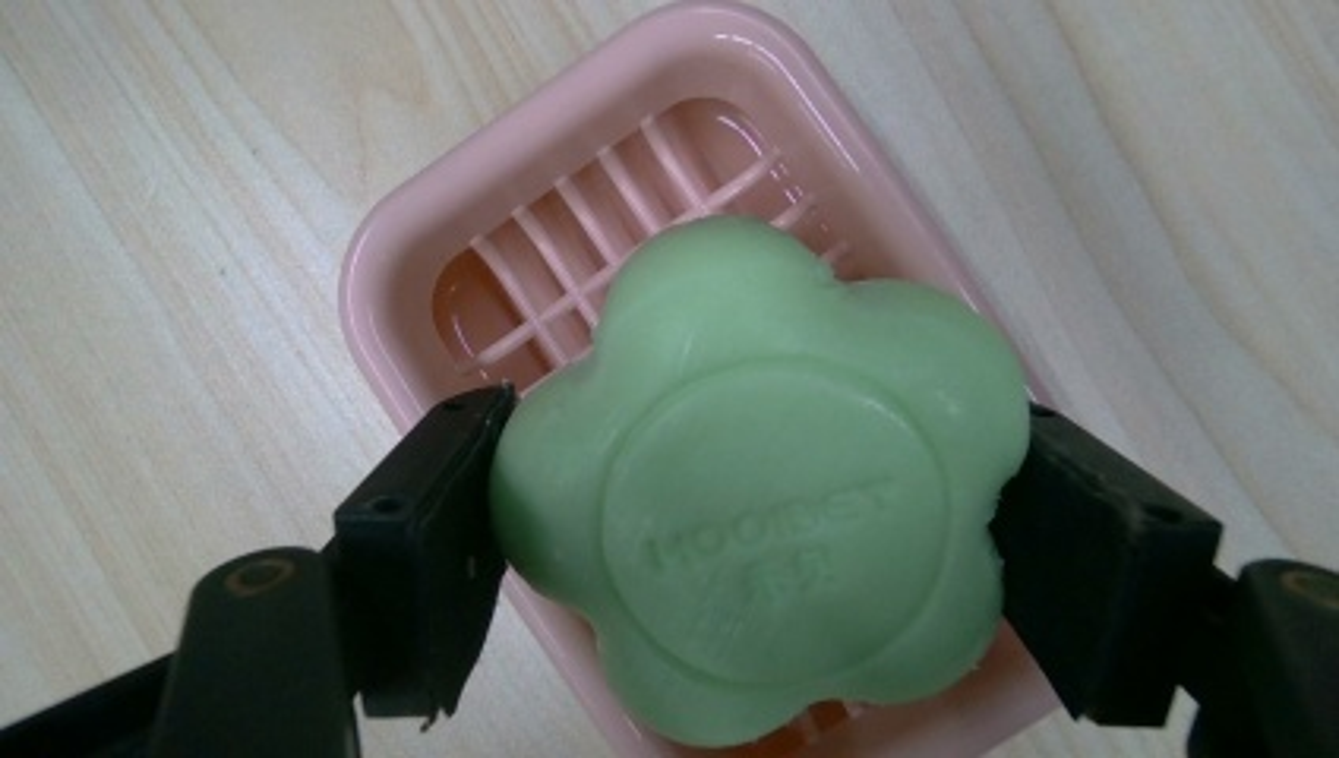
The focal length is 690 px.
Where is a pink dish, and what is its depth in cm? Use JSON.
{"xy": [696, 121], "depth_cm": 11.2}
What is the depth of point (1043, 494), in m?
0.077
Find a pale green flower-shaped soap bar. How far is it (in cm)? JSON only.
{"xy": [750, 472], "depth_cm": 6.9}
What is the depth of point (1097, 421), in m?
0.132
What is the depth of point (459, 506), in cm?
7.5
